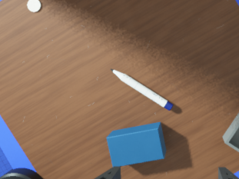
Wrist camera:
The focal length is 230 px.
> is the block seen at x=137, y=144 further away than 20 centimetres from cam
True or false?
True.
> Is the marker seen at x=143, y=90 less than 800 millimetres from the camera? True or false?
True.
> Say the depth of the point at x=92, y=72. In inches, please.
Around 16.2 inches.
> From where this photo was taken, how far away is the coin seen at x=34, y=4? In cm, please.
Around 41.8 centimetres.
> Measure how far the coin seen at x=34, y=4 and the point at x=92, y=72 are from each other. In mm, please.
Around 144 millimetres.
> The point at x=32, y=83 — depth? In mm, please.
Around 445 millimetres.
